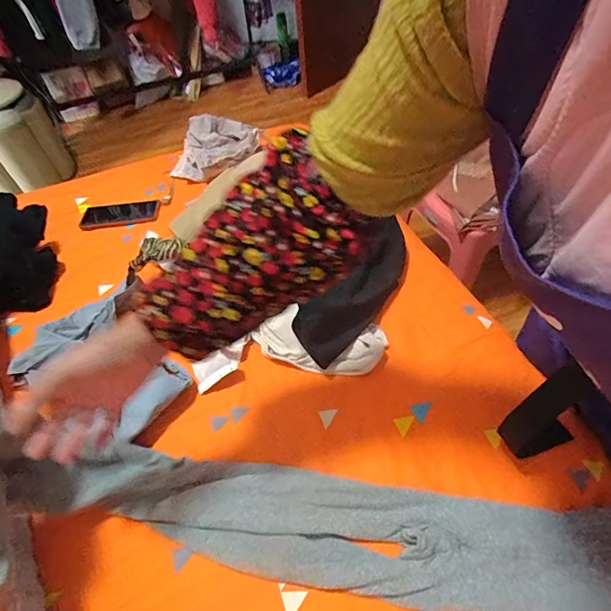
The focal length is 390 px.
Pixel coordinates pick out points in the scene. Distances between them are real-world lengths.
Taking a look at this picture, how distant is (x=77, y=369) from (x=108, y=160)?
1.833 meters

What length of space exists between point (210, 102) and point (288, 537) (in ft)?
7.707

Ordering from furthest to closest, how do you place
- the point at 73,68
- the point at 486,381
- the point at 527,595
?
the point at 73,68
the point at 486,381
the point at 527,595

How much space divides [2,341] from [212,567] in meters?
0.532

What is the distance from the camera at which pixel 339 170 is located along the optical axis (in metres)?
0.271

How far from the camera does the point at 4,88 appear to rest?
1418 mm

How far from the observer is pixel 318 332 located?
0.563 metres

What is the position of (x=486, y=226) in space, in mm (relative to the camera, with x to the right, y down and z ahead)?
(462, -202, 1003)

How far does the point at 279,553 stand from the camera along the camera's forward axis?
1.443 feet

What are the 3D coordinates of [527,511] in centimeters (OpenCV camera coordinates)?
(25.5, 23.6, 45.1)

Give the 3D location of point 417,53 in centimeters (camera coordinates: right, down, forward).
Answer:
(5.8, -13.0, 20.3)

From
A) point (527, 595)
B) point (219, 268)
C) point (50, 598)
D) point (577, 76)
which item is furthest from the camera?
point (50, 598)

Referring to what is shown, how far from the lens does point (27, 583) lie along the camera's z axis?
1.362 feet

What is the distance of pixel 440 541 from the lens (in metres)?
0.432

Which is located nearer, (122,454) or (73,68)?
(122,454)

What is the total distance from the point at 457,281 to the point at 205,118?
2.107 ft

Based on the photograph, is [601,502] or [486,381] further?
[486,381]

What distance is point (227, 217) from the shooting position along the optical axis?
0.325 metres

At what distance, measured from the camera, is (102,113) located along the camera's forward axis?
2.001m

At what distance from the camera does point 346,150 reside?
0.868ft

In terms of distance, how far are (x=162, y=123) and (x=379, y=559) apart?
2.242m

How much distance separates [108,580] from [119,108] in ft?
6.942

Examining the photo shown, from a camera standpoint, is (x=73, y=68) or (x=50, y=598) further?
(x=73, y=68)
